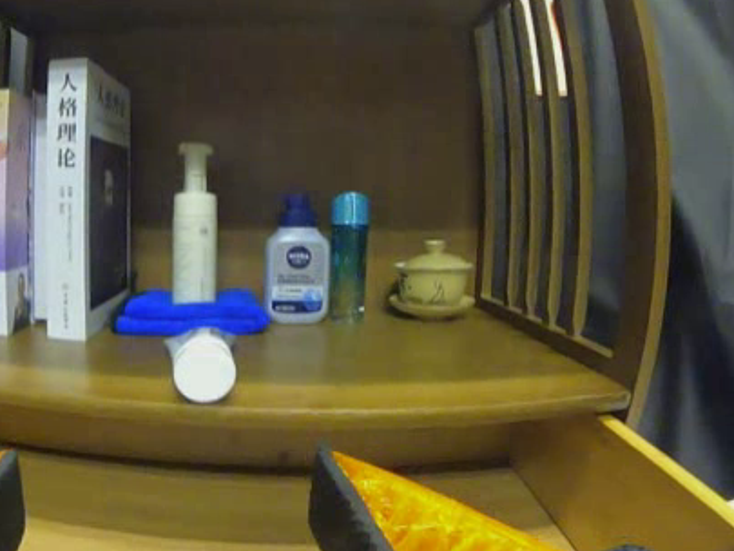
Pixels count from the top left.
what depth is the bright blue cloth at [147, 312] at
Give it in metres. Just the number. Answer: 0.485
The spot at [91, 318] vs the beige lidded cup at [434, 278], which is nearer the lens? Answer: spot at [91, 318]
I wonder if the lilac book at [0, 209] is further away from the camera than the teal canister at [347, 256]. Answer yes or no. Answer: no
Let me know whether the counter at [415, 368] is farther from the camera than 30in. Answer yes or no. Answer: no
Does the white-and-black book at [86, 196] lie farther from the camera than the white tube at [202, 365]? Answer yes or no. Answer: yes
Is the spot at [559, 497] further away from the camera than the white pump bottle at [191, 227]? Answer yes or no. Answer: no
